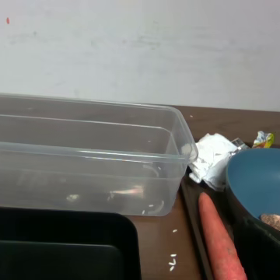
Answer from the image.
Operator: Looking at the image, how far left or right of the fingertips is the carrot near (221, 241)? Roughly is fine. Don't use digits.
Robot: one hundred seven millimetres right
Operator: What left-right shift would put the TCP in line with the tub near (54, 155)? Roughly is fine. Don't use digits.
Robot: sixty-four millimetres left
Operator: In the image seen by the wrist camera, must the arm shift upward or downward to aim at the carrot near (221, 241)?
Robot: down
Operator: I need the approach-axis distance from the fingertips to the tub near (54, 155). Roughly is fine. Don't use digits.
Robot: one hundred fifty-one millimetres
